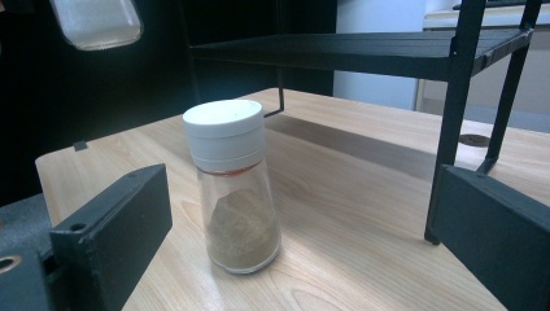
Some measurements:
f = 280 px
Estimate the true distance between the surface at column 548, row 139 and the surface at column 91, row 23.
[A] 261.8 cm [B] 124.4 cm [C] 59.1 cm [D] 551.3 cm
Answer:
C
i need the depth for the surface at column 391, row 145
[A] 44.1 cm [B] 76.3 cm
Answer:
A
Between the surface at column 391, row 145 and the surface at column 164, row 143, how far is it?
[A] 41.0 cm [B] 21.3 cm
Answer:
A
